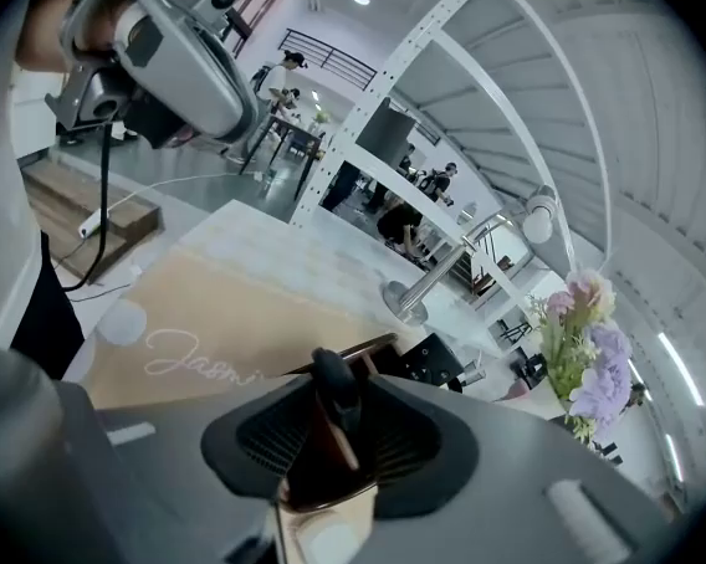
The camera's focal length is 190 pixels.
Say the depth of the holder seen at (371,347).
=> 16.5 cm
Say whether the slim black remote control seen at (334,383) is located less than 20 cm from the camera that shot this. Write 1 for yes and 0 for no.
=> 1
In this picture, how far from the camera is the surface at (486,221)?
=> 37.3 cm
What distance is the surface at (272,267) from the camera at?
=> 34.0 cm
